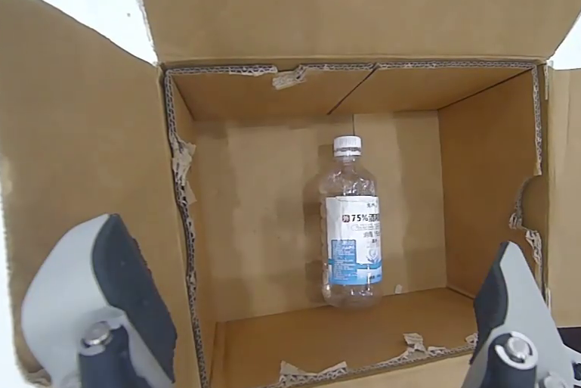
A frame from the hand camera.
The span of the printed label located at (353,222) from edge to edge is 0.055 meters.
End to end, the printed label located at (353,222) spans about 0.091 meters.
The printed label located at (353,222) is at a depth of 0.368 meters.
